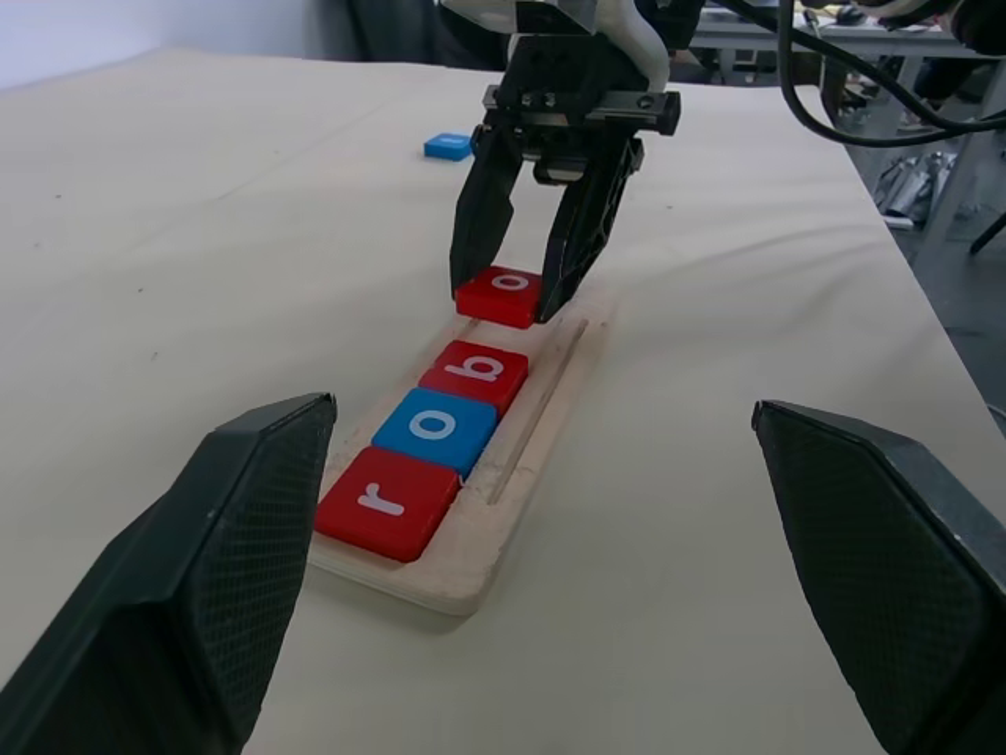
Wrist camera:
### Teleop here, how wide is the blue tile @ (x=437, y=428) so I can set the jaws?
Roughly 3.2 centimetres.

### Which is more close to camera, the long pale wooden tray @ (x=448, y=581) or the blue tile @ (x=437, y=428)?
The closer one is the long pale wooden tray.

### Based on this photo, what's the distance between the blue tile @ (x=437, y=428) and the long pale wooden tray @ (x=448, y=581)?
They're about 5.0 centimetres apart.

